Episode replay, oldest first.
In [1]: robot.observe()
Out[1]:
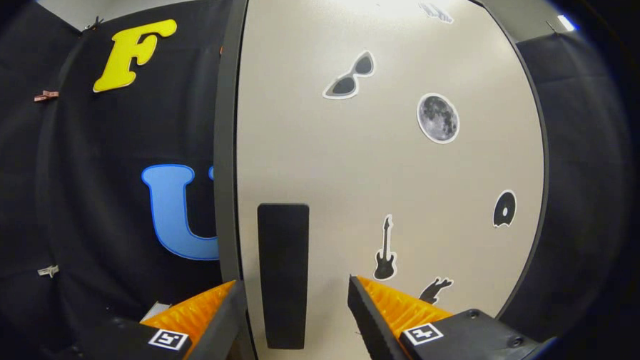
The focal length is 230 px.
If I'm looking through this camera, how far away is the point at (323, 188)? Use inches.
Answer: It's about 6.1 in away.
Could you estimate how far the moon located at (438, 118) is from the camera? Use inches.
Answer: Somewhere near 6.6 in.
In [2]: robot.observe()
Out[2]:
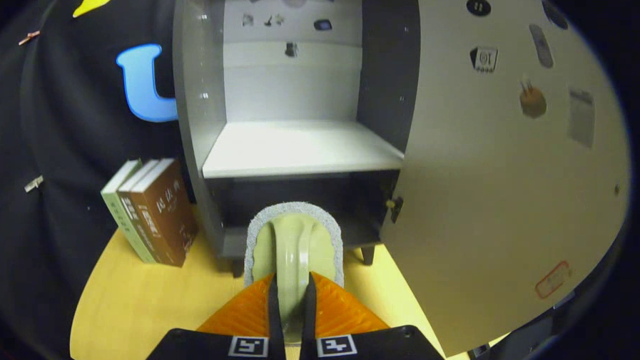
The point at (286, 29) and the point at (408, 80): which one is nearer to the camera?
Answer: That would be the point at (408, 80).
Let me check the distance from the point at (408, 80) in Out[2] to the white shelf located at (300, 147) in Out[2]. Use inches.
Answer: They're about 9.6 in apart.
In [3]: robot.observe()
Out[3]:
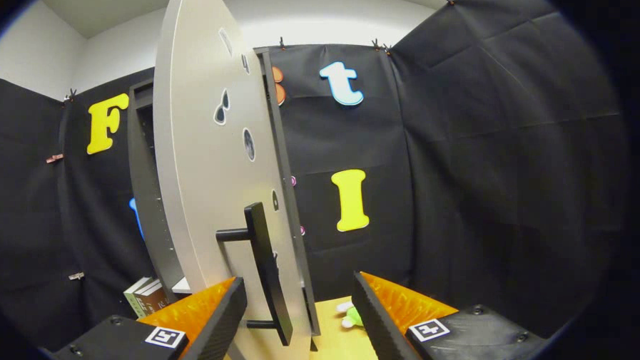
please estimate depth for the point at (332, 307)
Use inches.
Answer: Somewhere near 29.0 in.
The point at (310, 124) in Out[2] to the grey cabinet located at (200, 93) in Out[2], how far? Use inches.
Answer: Looks like 11.5 in.
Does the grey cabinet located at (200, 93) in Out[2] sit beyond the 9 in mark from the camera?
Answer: yes
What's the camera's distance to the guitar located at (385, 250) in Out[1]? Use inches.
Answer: Around 6.4 in.
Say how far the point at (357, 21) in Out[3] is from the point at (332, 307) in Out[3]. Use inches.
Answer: About 72.8 in apart.
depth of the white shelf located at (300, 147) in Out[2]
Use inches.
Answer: The camera is 16.7 in from the white shelf located at (300, 147) in Out[2].
